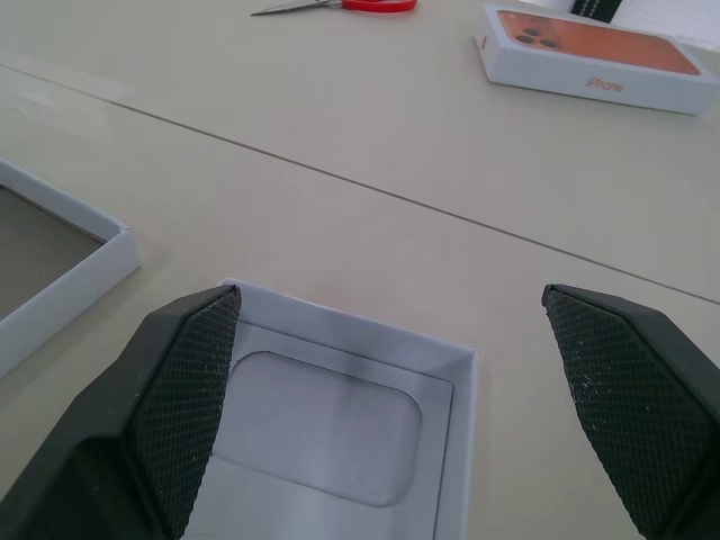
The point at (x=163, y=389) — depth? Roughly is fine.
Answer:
6 centimetres
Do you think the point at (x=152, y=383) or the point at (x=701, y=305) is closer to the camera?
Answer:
the point at (x=152, y=383)
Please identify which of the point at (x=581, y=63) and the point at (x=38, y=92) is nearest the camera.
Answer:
the point at (x=38, y=92)
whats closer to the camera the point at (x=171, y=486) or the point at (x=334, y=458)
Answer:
the point at (x=171, y=486)
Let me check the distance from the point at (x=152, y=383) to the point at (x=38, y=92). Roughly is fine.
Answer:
31 centimetres
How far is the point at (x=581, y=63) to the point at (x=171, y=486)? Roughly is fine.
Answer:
41 centimetres
